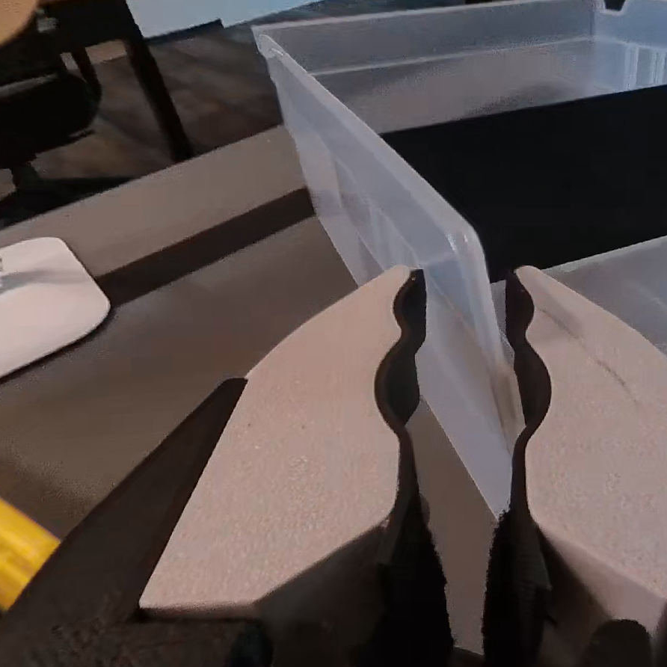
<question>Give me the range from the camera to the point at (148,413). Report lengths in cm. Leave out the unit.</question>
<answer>31.6</answer>
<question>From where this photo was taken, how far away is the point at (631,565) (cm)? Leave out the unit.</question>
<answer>6.1</answer>
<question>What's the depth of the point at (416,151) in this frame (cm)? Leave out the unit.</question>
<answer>22.0</answer>
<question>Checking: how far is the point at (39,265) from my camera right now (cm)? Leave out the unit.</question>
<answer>46.5</answer>
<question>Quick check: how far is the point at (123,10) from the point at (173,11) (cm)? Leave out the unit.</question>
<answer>316.8</answer>
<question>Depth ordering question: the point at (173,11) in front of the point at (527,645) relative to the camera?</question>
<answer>No.</answer>
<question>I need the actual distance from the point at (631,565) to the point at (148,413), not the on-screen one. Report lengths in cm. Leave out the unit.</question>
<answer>27.9</answer>
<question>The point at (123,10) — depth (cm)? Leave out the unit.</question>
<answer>153.2</answer>
